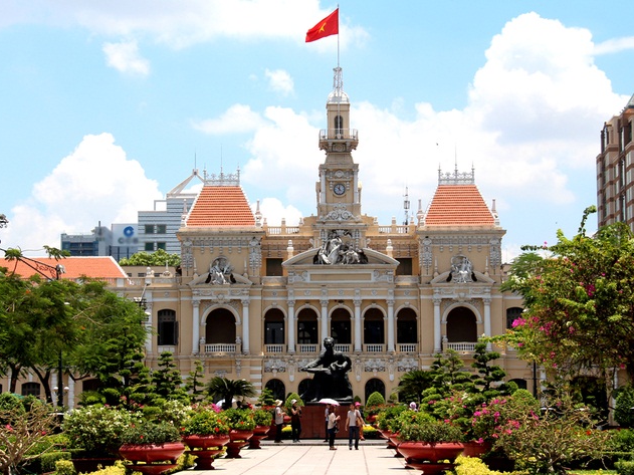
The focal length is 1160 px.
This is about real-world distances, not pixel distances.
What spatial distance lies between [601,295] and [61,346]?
28.6 meters

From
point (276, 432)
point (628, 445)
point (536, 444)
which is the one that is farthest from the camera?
point (276, 432)

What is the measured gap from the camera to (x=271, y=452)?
159 ft

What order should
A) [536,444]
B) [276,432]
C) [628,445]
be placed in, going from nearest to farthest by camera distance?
[536,444] → [628,445] → [276,432]

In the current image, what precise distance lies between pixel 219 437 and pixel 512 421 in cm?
1121

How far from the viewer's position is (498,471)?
3094 centimetres

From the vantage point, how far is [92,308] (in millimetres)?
72194

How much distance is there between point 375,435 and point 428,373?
16.1 feet

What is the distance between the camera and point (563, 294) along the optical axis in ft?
126

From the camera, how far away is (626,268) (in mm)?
38027

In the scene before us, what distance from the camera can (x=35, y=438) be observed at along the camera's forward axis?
27.5m

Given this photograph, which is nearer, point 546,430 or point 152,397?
point 546,430

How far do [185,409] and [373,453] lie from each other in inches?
400

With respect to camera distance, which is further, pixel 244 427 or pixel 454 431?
pixel 244 427

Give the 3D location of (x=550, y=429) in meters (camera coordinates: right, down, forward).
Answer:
(5.82, 4.79, 28.89)

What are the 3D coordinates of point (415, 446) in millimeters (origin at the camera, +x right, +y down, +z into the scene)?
(2822, 5989, 33186)

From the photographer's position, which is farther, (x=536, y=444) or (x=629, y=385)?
(x=629, y=385)

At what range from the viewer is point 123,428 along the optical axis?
108 feet

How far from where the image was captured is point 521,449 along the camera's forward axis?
1138 inches

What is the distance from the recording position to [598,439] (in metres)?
29.0

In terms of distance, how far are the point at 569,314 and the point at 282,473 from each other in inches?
432

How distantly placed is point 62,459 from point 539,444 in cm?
1387

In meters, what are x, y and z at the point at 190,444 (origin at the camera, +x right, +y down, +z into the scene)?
(-4.13, 6.75, 37.75)
